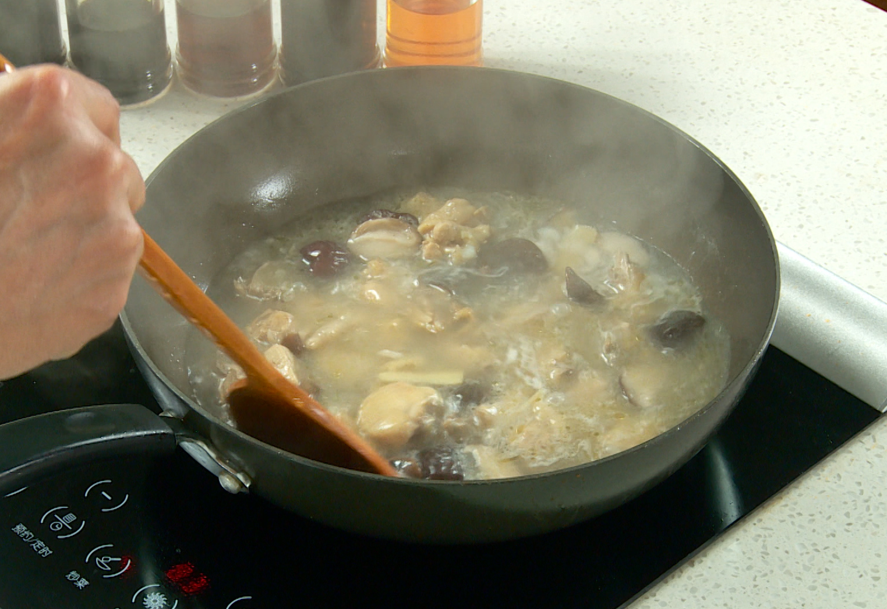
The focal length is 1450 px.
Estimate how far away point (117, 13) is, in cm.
75.5
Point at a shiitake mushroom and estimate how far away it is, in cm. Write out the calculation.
Location: (513, 257)
Edge pixels: (477, 254), (547, 261)
Size in the image = sqrt((547 - 477)^2 + (261 - 254)^2) = 70 px
True size ≈ 3.5 cm
Distance from the camera = focal length * true size / size in the image = 1450 * 3.5 / 70 = 72.5 cm
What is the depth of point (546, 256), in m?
0.73
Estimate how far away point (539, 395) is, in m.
0.65
